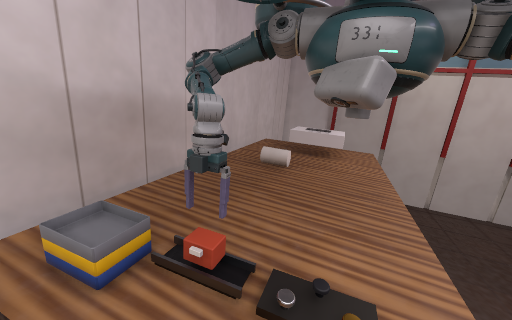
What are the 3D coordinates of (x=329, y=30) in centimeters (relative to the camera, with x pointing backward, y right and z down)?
(-44.0, 14.9, -26.2)

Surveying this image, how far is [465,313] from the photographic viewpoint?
0.465m

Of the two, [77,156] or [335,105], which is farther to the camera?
[77,156]

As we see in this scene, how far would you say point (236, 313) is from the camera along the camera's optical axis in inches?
16.67

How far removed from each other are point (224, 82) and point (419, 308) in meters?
1.590

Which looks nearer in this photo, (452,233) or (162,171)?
(162,171)

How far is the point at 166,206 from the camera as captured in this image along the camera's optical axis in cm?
80.1

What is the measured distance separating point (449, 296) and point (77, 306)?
0.796 meters

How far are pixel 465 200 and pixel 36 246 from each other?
3944mm

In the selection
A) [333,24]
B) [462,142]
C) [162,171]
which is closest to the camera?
[333,24]

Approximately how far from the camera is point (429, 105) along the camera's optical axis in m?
2.707

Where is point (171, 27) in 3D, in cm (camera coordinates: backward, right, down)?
(-108.8, -42.3, -66.4)

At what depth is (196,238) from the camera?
0.496 m

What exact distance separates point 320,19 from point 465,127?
321.4cm

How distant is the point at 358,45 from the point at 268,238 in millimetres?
544

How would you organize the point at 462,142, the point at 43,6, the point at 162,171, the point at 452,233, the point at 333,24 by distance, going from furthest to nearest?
the point at 462,142, the point at 452,233, the point at 162,171, the point at 43,6, the point at 333,24

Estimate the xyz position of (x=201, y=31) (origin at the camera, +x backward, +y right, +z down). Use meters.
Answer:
(-1.300, -0.326, -0.769)

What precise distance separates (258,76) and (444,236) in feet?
8.643

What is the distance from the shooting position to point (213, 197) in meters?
0.905

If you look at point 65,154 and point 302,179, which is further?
point 302,179

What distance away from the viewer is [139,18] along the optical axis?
0.923 metres

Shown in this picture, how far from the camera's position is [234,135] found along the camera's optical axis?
1942mm

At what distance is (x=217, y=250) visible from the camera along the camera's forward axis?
1.590 feet
